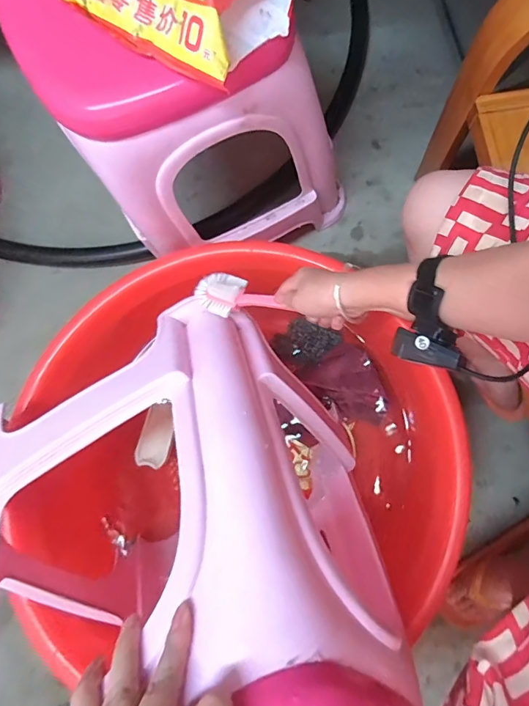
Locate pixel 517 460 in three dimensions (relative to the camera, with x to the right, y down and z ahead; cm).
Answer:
(48.4, 19.2, 77.9)

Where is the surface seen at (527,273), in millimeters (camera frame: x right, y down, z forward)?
(213, -67, 306)

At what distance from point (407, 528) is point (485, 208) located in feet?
1.86

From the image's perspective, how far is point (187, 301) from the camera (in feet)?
2.04

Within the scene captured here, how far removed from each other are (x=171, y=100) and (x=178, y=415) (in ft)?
1.11

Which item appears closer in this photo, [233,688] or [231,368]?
[233,688]

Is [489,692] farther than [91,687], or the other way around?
[489,692]

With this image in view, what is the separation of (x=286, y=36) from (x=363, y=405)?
58.4 cm

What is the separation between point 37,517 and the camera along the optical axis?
722 mm

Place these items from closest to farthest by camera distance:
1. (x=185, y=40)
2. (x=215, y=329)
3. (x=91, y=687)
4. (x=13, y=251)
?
(x=91, y=687) < (x=185, y=40) < (x=215, y=329) < (x=13, y=251)

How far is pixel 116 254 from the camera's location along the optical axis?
0.86m

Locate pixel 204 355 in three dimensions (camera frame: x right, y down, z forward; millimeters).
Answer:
(-64, -9, 556)

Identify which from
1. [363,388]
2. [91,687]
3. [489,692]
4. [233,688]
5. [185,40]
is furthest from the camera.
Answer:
[363,388]

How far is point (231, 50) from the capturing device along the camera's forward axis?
418 millimetres

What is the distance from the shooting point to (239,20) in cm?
40.4

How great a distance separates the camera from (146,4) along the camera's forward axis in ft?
1.29

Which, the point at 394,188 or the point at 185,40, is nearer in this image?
the point at 185,40

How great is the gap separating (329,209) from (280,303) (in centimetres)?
38.1

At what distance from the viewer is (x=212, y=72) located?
0.38 m

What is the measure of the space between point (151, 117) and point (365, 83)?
616 millimetres

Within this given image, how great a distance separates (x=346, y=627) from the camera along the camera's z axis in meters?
0.37

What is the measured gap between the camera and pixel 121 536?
2.617ft

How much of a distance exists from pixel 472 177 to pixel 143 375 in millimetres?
448
